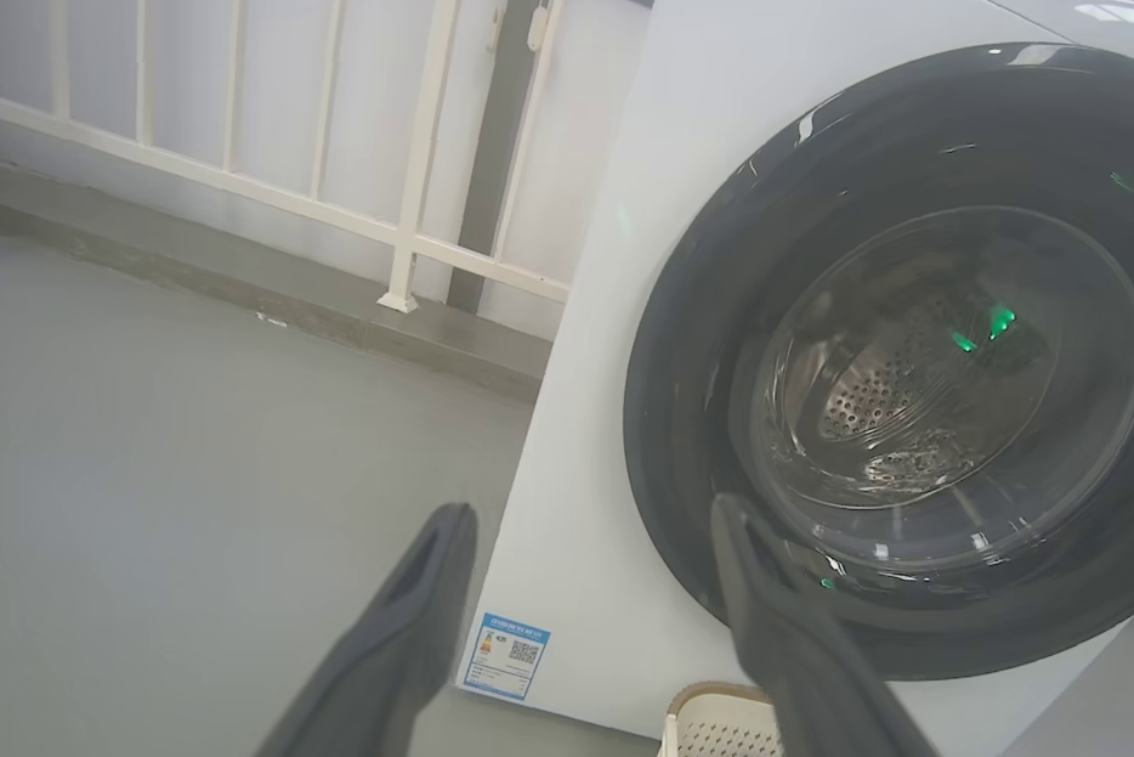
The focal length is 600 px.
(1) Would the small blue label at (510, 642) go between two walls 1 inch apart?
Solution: no
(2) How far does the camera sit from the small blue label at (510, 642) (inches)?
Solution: 23 inches
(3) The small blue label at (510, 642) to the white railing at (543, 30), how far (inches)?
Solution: 43 inches
